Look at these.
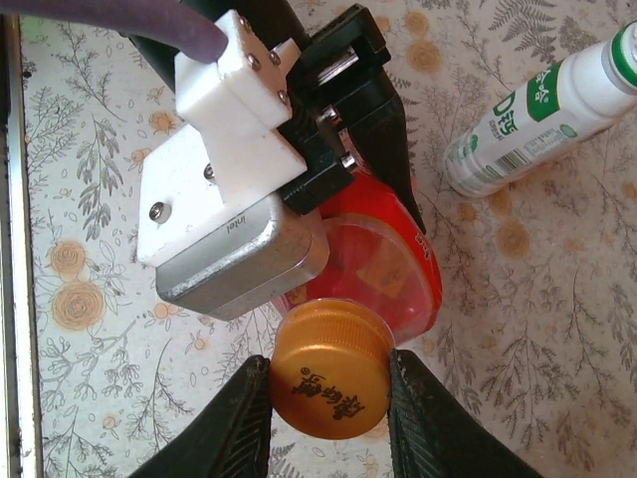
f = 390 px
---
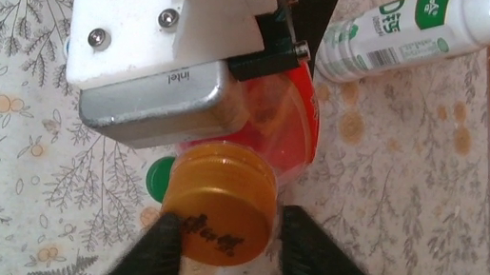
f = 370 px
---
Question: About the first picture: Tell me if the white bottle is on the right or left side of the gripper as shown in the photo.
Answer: right

